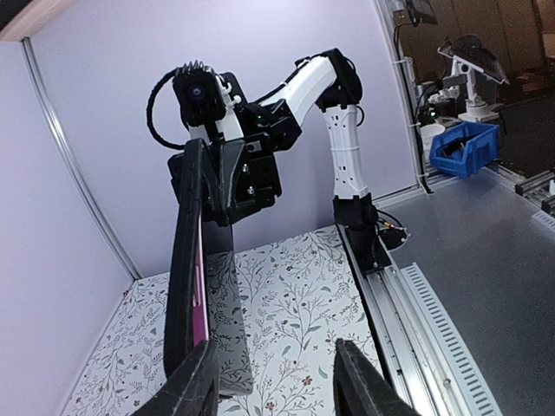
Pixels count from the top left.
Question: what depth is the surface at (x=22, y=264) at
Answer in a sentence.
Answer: Relative to the camera, the surface at (x=22, y=264) sits at a depth of 543 millimeters.

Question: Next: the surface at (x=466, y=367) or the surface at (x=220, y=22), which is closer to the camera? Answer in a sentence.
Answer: Comparing how far the surface at (x=466, y=367) and the surface at (x=220, y=22) are from the camera, the nearer is the surface at (x=466, y=367).

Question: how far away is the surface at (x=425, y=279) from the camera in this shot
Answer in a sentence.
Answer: In camera coordinates, the surface at (x=425, y=279) has a depth of 518 millimeters.

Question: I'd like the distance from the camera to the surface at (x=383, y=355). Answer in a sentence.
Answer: The distance from the camera to the surface at (x=383, y=355) is 414 millimeters.

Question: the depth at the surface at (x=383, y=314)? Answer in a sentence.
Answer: From the lens, the surface at (x=383, y=314) is about 489 millimeters away.

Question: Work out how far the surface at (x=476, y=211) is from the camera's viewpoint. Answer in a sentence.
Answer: The distance from the camera to the surface at (x=476, y=211) is 630 millimeters.

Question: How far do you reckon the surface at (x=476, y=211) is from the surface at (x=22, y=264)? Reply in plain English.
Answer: Straight-line distance, the surface at (x=476, y=211) to the surface at (x=22, y=264): 1152 millimeters.

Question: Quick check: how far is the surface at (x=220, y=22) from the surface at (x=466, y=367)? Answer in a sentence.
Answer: The segment joining the surface at (x=220, y=22) and the surface at (x=466, y=367) has a length of 899 millimeters.

